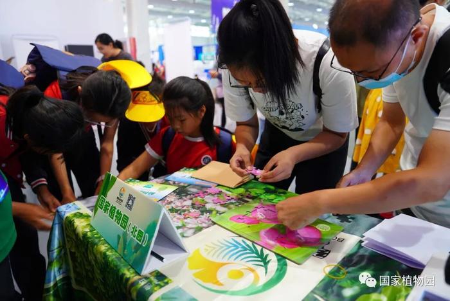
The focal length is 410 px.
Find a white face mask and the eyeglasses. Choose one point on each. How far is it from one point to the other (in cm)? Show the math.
White face mask: at (391, 76), depth: about 70.5 cm
Eyeglasses: at (386, 65), depth: about 67.4 cm
Gap across the image: about 2.3 cm
Depth gap = 70.5 - 67.4 = 3.1 cm
Distance = sqrt(gap across the image^2 + depth gap^2) = sqrt(2.3^2 + 3.1^2) = 3.9 cm
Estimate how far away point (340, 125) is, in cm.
92.3
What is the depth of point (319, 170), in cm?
104.7
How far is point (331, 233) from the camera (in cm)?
73.7
